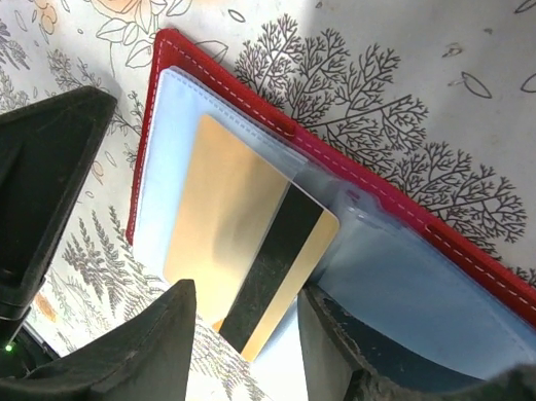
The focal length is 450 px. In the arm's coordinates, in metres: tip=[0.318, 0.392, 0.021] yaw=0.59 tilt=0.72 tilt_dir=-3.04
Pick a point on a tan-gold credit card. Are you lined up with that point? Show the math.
Tan-gold credit card: at (255, 230)
Going straight down, the gripper lands at: (255, 283)
Gap right in the picture ≈ 0.001 m
Gap up in the picture ≈ 0.021 m
Picture right, in the arm's axes = (cos(yaw), sin(yaw)) = (cos(0.59), sin(0.59)) = (0.831, 0.556)
Picture up, in the arm's axes = (-sin(yaw), cos(yaw)) = (-0.556, 0.831)
Move = gap right · picture right + gap up · picture up = 0.001 · (0.831, 0.556) + 0.021 · (-0.556, 0.831) = (-0.011, 0.018) m
Target = tip + move = (0.318, 0.392) + (-0.011, 0.018) = (0.307, 0.410) m
Distance to move = √((-0.011)² + 0.018²) = 0.021 m
Lined up (within 0.02 m)? 0.021 ≥ 0.02, so no
